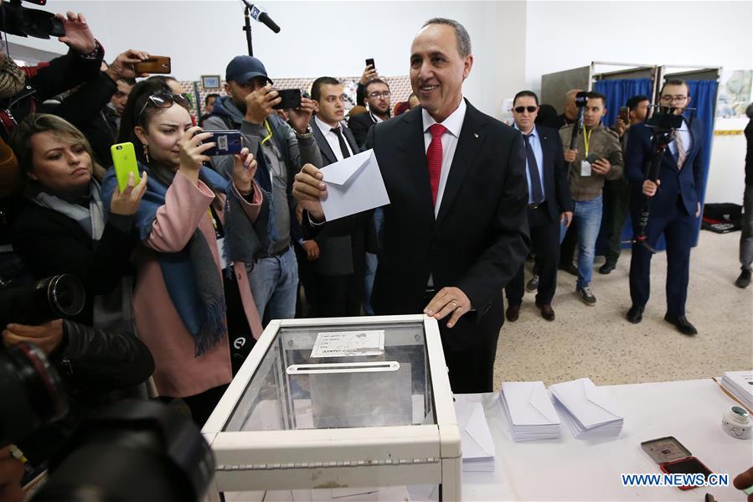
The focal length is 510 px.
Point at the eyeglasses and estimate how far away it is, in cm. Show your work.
Pixel: (166, 100)
Opposite edges: (144, 103), (188, 99)
Span in the image = √((188 - 144)² + (103 - 99)²) = 44 px
True span ≈ 12.1 cm
Depth = focal length × true span / span in the image = 510 × 12.1 / 44 = 140.2 cm
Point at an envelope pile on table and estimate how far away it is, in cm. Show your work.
Pixel: (586, 409)
Opposite edges: (554, 384), (619, 433)
Span in the image = √((619 - 554)² + (433 - 384)²) = 81 px
True span ≈ 17.2 cm
Depth = focal length × true span / span in the image = 510 × 17.2 / 81 = 108.3 cm
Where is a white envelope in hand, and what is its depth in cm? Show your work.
Pixel: (353, 186)
Opposite edges: (324, 214), (378, 163)
Span in the image = √((378 - 324)² + (214 - 163)²) = 74 px
True span ≈ 16.1 cm
Depth = focal length × true span / span in the image = 510 × 16.1 / 74 = 111.0 cm
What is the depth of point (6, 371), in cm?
48.0
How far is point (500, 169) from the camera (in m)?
1.28
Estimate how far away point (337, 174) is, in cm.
109.5
